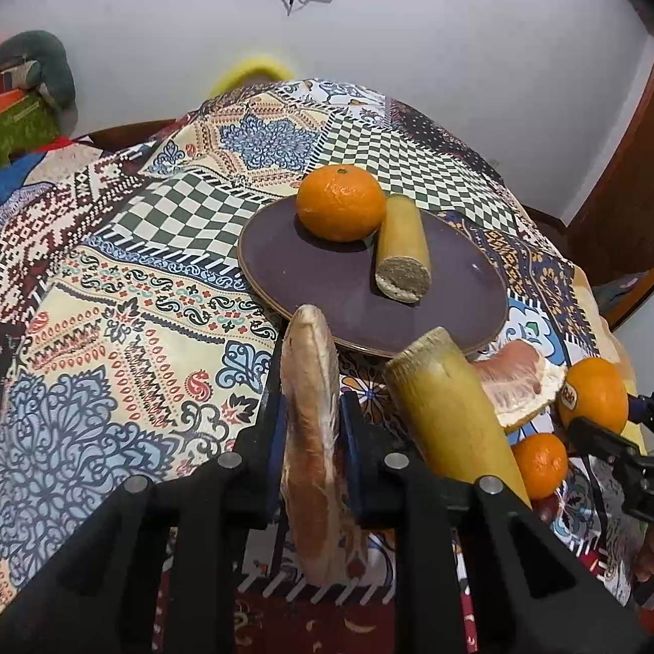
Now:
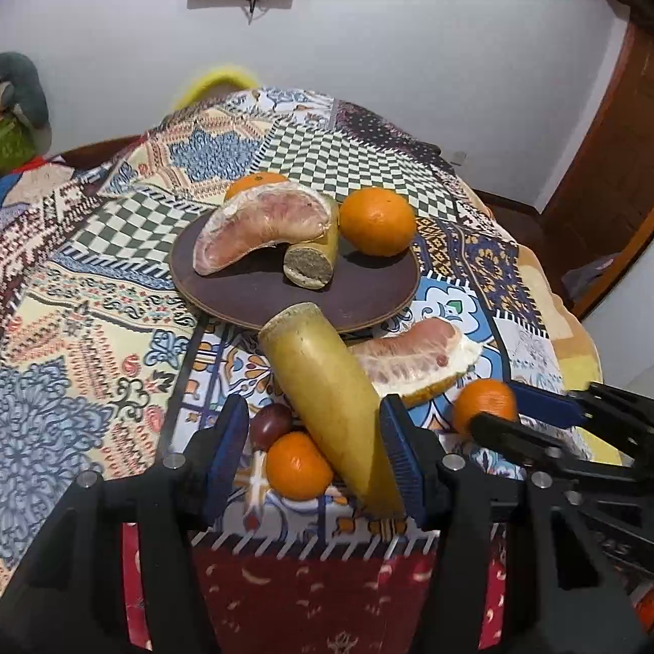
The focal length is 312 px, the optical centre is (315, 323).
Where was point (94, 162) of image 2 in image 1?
[124, 145]
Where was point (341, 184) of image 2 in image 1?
[407, 186]
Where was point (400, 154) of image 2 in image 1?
[456, 160]
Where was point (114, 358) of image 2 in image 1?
[174, 373]
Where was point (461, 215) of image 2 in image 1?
[521, 230]
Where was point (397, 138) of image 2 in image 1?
[450, 143]
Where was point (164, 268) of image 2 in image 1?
[230, 263]
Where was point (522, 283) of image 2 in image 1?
[578, 304]
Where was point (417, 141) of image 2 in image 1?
[468, 148]
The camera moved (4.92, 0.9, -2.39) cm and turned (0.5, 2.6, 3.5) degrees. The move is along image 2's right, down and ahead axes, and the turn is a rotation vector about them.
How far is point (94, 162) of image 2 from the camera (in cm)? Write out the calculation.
Match in image 1: (124, 145)
Lens distortion: too large to triangulate
Depth by eye ≈ 60.7 cm
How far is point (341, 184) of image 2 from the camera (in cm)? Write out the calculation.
Match in image 1: (407, 186)
Lens distortion: too large to triangulate
Depth by eye ≈ 35.2 cm
